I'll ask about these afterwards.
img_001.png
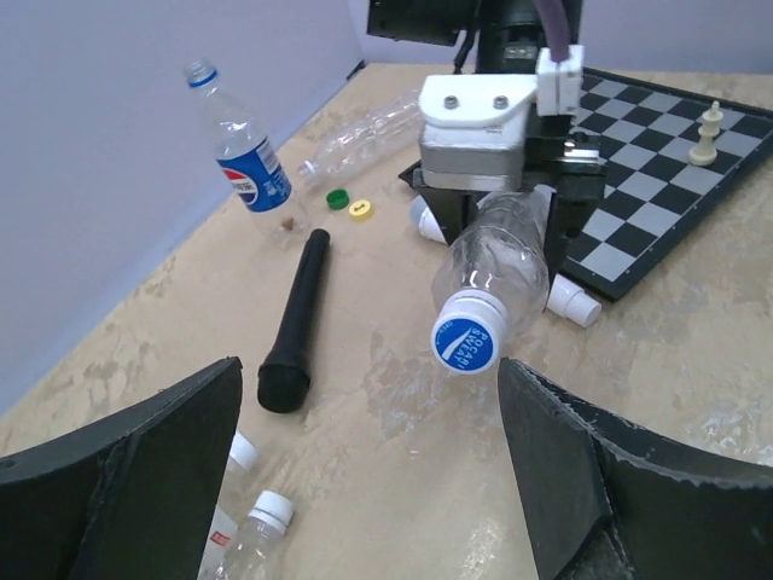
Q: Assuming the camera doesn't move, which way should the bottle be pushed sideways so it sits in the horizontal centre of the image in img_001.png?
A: Right
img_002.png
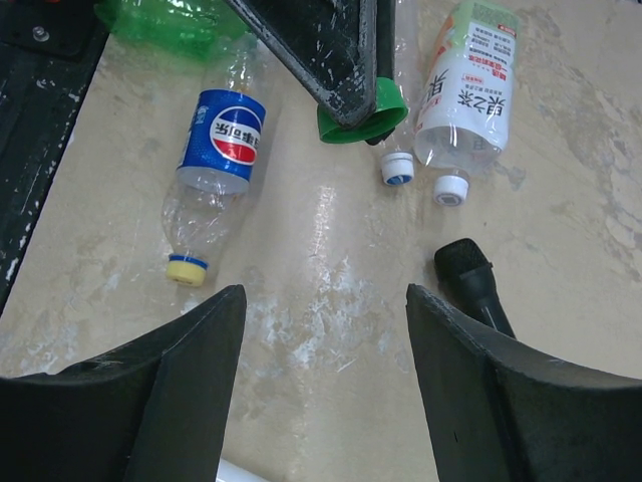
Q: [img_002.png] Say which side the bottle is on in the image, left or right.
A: Right
